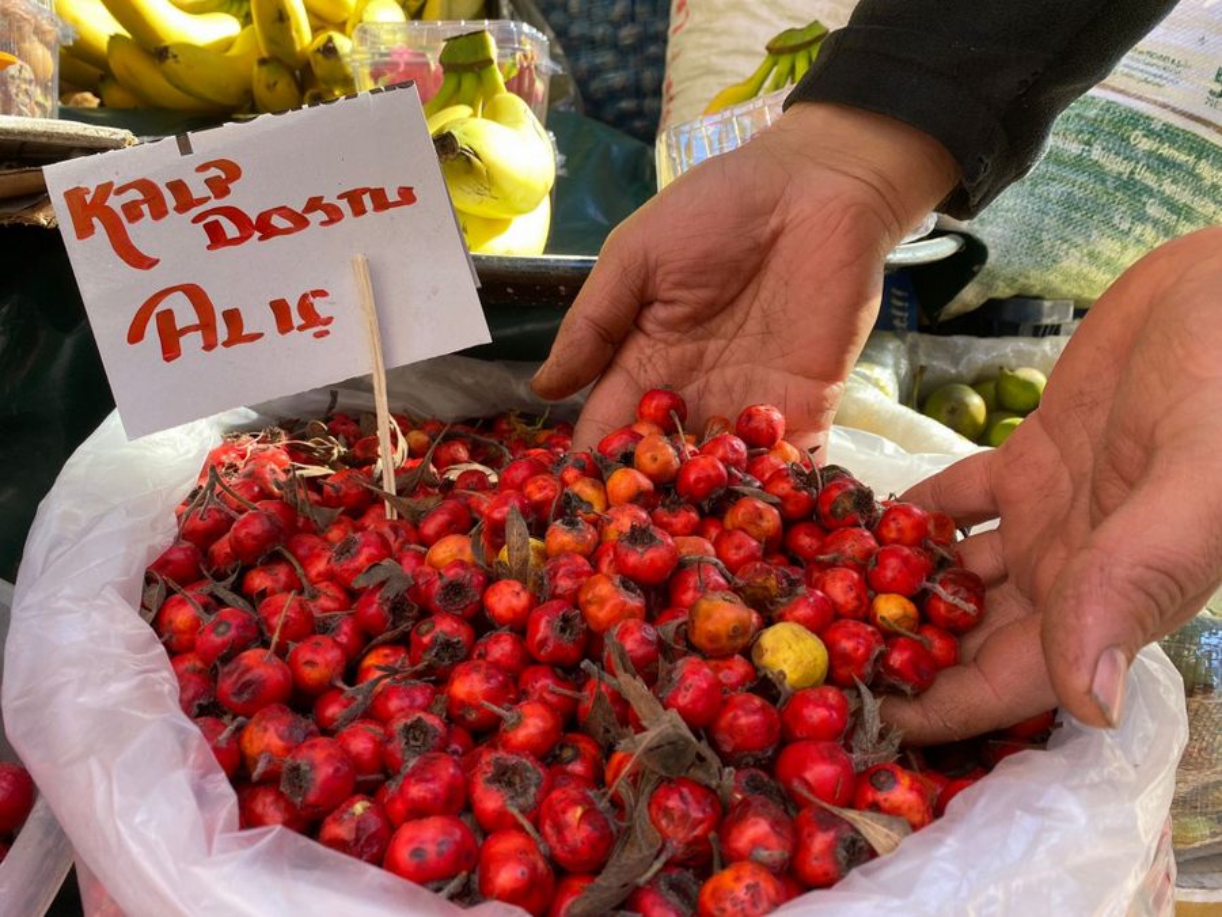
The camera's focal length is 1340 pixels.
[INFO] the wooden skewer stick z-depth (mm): 509
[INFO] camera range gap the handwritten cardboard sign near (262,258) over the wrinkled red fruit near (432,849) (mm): 113
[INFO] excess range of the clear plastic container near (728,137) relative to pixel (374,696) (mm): 348
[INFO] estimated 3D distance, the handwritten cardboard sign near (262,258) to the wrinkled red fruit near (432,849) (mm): 230
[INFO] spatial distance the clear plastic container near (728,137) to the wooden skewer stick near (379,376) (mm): 347
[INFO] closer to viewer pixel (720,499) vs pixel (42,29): pixel (720,499)
